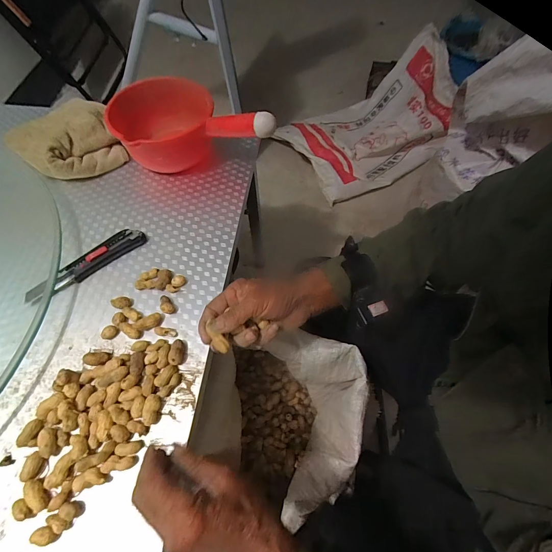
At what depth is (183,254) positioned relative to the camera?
18.29 inches

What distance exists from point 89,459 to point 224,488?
0.547 ft

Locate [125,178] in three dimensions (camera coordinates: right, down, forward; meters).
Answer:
(-0.272, -0.175, 0.546)

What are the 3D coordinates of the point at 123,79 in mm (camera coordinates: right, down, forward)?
(-622, -803, 1236)

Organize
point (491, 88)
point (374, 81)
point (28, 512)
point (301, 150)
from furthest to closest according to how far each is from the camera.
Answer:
point (374, 81)
point (301, 150)
point (491, 88)
point (28, 512)

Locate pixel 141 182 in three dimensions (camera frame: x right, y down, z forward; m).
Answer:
(-0.240, -0.166, 0.539)

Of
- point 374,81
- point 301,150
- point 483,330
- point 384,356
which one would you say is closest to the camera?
point 483,330

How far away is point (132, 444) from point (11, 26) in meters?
1.820

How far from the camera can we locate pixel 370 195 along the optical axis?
1.206m

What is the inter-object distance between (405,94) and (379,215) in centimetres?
64.2

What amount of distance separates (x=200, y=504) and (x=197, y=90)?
0.603 meters

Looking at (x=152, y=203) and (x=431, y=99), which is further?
(x=431, y=99)

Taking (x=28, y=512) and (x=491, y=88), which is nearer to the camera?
(x=28, y=512)

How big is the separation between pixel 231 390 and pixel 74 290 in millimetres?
277

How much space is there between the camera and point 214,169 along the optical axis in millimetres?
553

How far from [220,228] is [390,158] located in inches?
44.54

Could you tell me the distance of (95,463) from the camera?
322 millimetres

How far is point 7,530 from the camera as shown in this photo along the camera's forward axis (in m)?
0.309

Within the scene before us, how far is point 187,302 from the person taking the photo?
0.426m

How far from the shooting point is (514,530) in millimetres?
232

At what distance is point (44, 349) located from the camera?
1.304 ft

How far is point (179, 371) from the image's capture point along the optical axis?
379 mm

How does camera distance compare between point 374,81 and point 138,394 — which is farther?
point 374,81
